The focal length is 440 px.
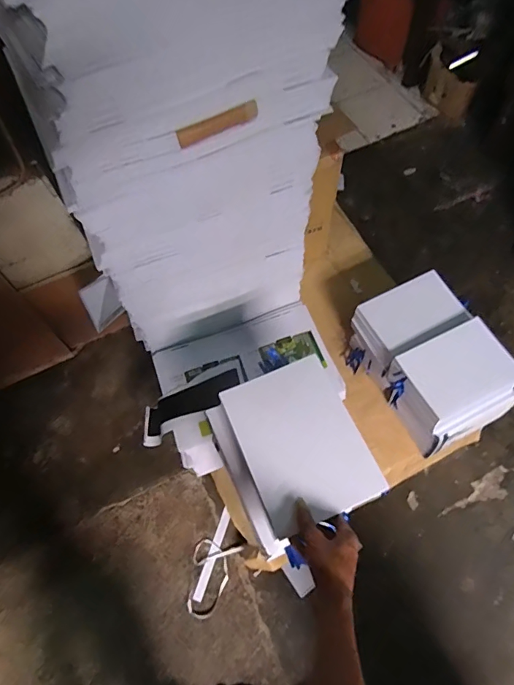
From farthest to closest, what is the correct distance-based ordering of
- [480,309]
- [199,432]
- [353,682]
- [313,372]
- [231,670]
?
[480,309]
[231,670]
[199,432]
[313,372]
[353,682]

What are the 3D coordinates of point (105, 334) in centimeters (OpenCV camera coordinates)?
(-51.4, -2.8, 148.0)

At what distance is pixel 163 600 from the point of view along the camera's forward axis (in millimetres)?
1127

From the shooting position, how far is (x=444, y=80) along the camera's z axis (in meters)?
1.866

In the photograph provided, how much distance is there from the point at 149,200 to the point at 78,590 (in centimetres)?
104.6

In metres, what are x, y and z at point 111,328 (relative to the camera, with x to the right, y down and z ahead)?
(-0.502, -0.049, 1.501)

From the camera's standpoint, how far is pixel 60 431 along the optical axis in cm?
134.9

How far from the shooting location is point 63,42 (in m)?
0.436

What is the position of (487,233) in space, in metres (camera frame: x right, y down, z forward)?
(0.847, -0.401, 1.603)

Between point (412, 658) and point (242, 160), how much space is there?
1199 mm

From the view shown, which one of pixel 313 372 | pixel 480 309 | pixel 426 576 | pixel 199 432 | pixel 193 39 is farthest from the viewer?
pixel 480 309

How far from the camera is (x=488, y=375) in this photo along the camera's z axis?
98.5cm

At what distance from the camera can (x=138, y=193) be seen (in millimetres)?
637

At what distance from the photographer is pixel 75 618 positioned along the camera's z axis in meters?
1.121

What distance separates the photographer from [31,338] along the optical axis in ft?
4.406

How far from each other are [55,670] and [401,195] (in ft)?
6.143

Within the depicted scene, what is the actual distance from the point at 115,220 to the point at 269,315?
0.519 m

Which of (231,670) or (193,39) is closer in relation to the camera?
(193,39)

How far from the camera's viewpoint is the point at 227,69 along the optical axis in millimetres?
560

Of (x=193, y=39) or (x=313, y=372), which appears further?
(x=313, y=372)

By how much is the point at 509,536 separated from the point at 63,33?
139.1 centimetres

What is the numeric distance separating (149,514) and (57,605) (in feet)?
1.036

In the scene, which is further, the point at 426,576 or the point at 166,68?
the point at 426,576
